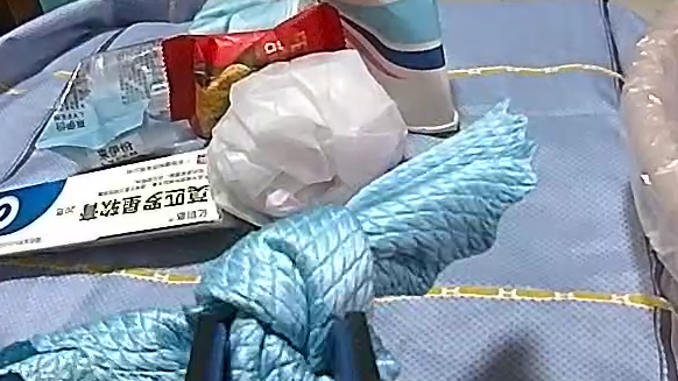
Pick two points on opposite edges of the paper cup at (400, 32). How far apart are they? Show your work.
Actual span ≈ 4.3 cm
Edge pixels: (348, 43), (442, 24)
Span in the image = √((442 − 348)² + (43 − 24)²) = 96 px
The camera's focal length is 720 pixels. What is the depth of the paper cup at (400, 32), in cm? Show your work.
Distance from the camera = focal length × actual span / span in the image = 720 × 4.3 / 96 = 32.2 cm
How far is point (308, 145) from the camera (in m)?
0.265
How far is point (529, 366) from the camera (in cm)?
22.2
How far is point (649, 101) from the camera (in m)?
0.241
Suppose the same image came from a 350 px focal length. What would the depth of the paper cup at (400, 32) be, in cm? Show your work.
Distance from the camera = focal length × actual span / span in the image = 350 × 4.3 / 96 = 15.7 cm
